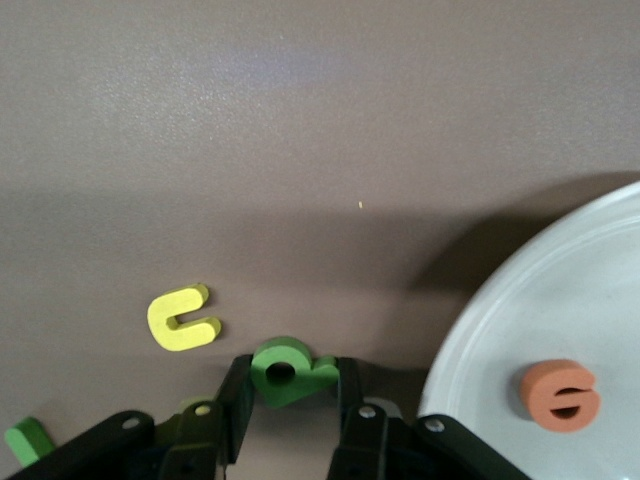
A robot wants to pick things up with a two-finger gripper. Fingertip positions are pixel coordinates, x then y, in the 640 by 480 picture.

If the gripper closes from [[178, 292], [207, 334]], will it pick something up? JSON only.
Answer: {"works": false, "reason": "too_narrow"}

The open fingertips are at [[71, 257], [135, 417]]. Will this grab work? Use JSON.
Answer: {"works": false, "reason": "misses"}

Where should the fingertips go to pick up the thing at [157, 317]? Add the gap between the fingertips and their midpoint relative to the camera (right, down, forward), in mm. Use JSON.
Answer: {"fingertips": [[132, 330], [240, 300]], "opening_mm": 46, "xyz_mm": [-54, 29, 151]}

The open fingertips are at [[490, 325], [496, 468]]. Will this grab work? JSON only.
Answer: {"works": false, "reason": "misses"}

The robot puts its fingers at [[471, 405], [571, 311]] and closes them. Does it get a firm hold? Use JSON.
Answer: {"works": false, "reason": "misses"}

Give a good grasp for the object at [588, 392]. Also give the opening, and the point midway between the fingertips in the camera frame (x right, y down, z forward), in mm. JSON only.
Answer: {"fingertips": [[510, 437], [605, 344]], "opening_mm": 49, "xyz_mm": [88, 56, 143]}

